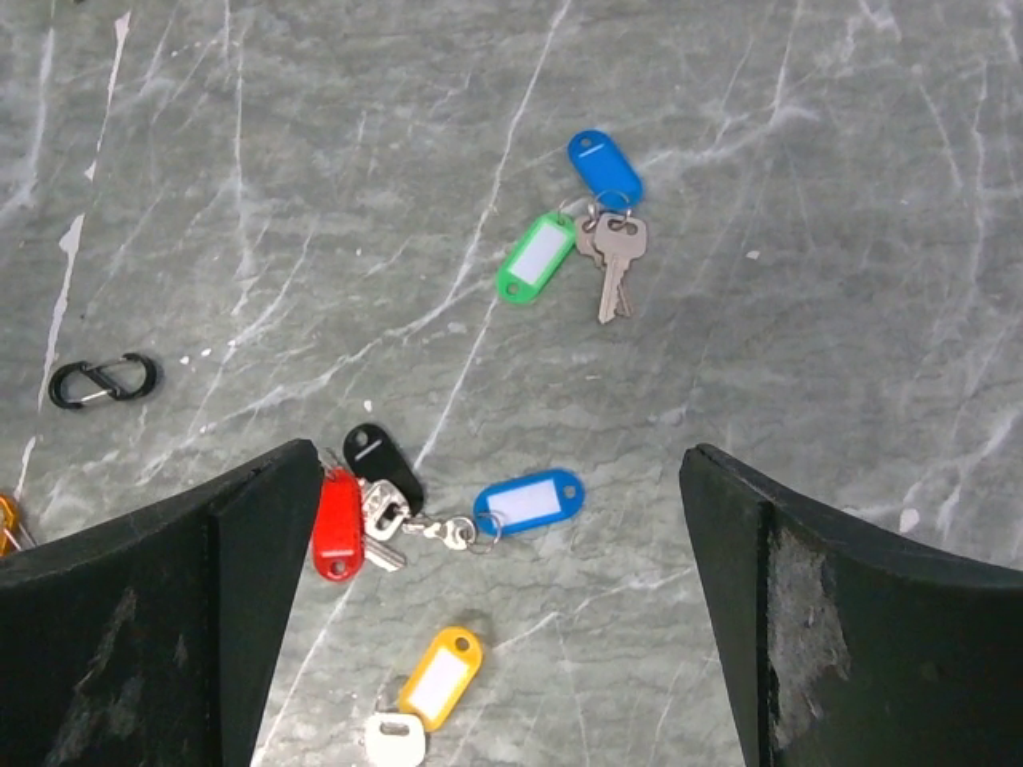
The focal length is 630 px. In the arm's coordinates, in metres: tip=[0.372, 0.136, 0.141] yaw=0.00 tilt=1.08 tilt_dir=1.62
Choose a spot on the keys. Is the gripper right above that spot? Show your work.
Keys: pixel (384, 512)
Where the gripper would land: (541, 475)
Error right in the picture ~ -0.069 m
Error up in the picture ~ -0.016 m
Picture right, in the arm's axes = (cos(yaw), sin(yaw)) = (cos(0.00), sin(0.00)) = (1.000, 0.000)
Picture up, in the arm's axes = (-sin(yaw), cos(yaw)) = (0.000, 1.000)
Move = error right * picture right + error up * picture up = -0.069 * (1.000, 0.000) + (-0.016) * (0.000, 1.000) = (-0.069, -0.016) m
New position = tip + move = (0.372, 0.136) + (-0.069, -0.016) = (0.303, 0.120) m
Distance to move = sqrt((-0.069)**2 + (-0.016)**2) = 0.071 m
Lined up (within 0.02 m)? 0.071 >= 0.02, so no
